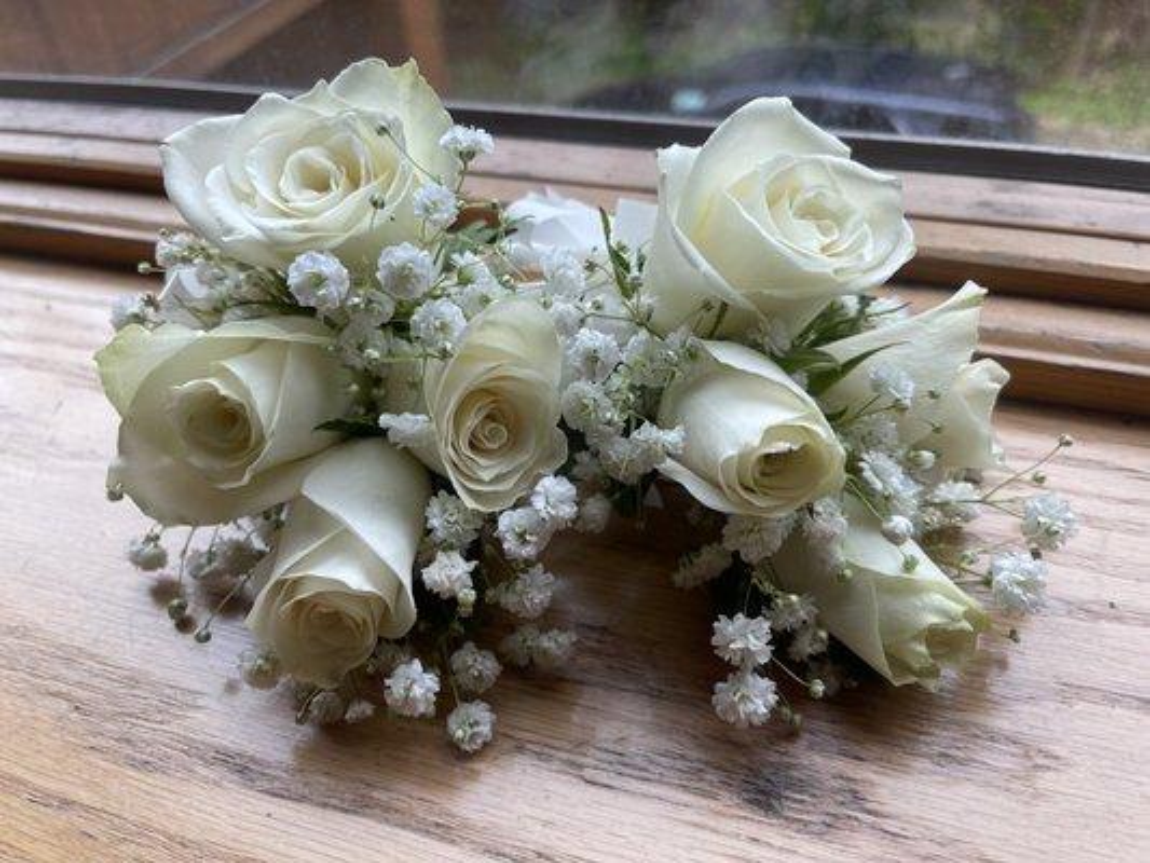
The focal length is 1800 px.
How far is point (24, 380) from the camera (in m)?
0.47
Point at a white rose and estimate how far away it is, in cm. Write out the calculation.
Position in the image: (313, 167)
Edge pixels: (175, 206), (449, 126)
Span in pixels = √((449 − 175)² + (206 − 126)²) = 285 px
Real span ≈ 5.7 cm
Distance from the camera = focal length × real span / span in pixels = 1800 × 5.7 / 285 = 36.0 cm
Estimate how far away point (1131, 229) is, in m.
0.43
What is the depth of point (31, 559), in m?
0.41
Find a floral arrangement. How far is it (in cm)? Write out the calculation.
Position in the image: (555, 406)
Edge pixels: (98, 354), (1038, 467)
Span in pixels = √((1038 − 98)² + (467 − 354)²) = 947 px
Real span ≈ 18.7 cm
Distance from the camera = focal length × real span / span in pixels = 1800 × 18.7 / 947 = 35.5 cm
